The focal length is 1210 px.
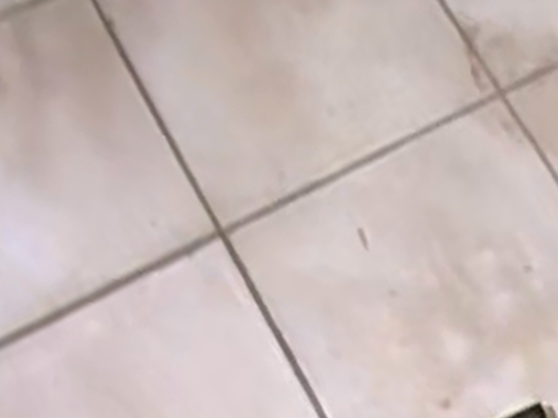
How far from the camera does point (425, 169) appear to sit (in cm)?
111.8

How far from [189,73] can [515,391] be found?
41.9cm

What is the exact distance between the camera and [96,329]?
1056 millimetres

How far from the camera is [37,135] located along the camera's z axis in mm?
1128

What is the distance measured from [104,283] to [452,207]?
32.1cm

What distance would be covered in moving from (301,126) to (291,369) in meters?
0.233

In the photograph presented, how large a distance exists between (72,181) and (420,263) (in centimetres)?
32.5

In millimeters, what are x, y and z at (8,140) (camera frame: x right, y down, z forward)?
(-252, -64, 1125)

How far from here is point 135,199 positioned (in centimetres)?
109.8

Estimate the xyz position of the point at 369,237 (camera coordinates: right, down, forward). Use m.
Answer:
(0.082, 0.026, 1.092)

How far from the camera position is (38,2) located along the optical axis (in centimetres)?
118.2

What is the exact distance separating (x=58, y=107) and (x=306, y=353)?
0.330 meters

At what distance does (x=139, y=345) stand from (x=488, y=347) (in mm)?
304

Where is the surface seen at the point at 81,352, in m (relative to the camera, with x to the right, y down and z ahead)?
(-0.171, 0.124, 1.048)

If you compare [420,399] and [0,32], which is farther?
[0,32]

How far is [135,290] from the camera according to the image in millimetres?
1071

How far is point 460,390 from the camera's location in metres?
1.044

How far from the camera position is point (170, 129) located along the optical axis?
1.125m

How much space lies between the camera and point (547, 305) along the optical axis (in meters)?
1.065
